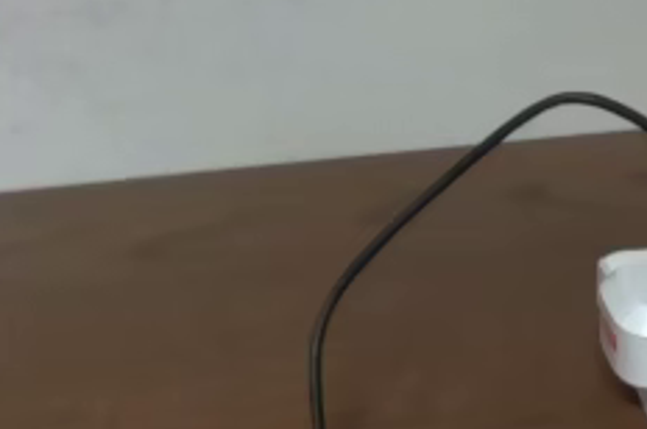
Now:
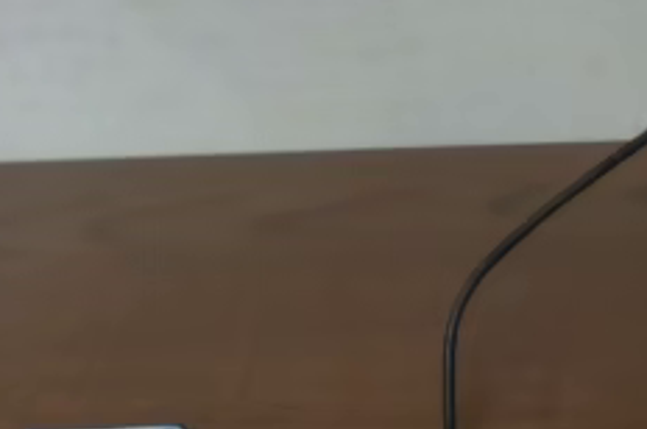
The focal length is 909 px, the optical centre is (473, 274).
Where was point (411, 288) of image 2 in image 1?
[286, 305]
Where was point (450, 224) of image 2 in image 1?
[326, 238]
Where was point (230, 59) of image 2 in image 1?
[92, 86]
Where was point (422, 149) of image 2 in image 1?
[298, 164]
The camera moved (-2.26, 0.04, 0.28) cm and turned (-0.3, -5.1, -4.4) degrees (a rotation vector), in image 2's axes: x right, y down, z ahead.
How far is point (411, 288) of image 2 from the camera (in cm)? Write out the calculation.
Same point in image 1: (286, 305)
Lens distortion: small
With the camera's turn undone = (286, 305) rotated by (0.3, 5.1, 4.4) degrees = (367, 289)
Shift in x = 367 - 411 = -44 px
Pixels from centre = 367 - 473 = -106 px
Depth = (focal length × move right - pixels from centre × move ahead) / shift = (909 × (-2.26) - (-106) × 0.28) / (-44) = (-2054.34 - (-29.68)) / (-44) = -2024.66 / (-44) = 46.0 cm
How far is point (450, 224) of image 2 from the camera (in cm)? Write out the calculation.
Same point in image 1: (326, 238)
Lens distortion: small
With the camera's turn undone = (326, 238) rotated by (0.3, 5.1, 4.4) degrees = (411, 226)
Shift in x = 411 - 450 = -39 px
Pixels from centre = 411 - 473 = -62 px
Depth = (focal length × move right - pixels from centre × move ahead) / shift = (909 × (-2.26) - (-62) × 0.28) / (-39) = (-2054.34 - (-17.36)) / (-39) = -2036.98 / (-39) = 52.2 cm
